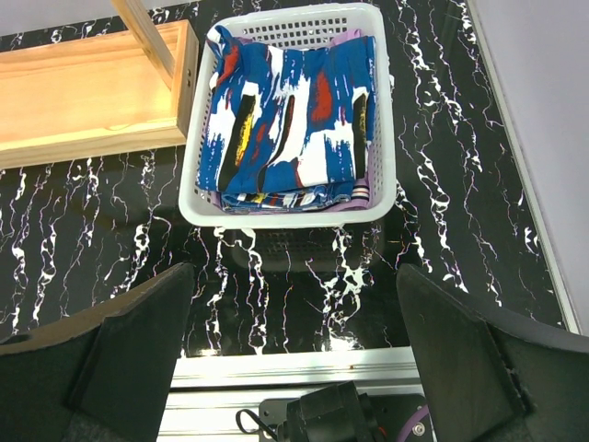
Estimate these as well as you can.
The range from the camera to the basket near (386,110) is 45.1 cm.
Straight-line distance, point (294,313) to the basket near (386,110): 28.7 cm.
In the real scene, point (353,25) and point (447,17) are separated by 21.0 cm, point to point.
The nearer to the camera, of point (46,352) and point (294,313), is point (46,352).
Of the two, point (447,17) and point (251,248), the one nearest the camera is point (251,248).
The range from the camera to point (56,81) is 70.9 cm.
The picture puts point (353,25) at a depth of 53.9 cm.
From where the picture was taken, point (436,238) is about 49.0 cm away.
